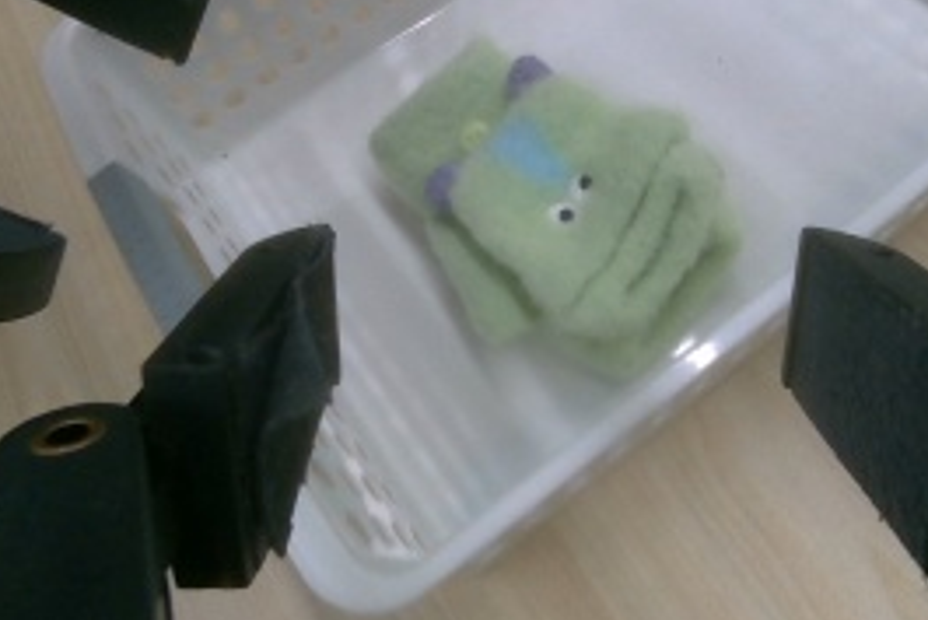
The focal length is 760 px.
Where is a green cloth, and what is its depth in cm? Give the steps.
Location: (562, 187)
Edges: (450, 63), (673, 342)
Span in the image = √((673 − 450)² + (342 − 63)²) = 357 px
Physical span ≈ 11.8 cm
Distance from the camera = focal length × physical span / span in the image = 760 × 11.8 / 357 = 25.1 cm
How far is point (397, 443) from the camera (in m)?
0.25
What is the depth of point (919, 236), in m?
0.25
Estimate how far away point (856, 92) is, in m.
0.27
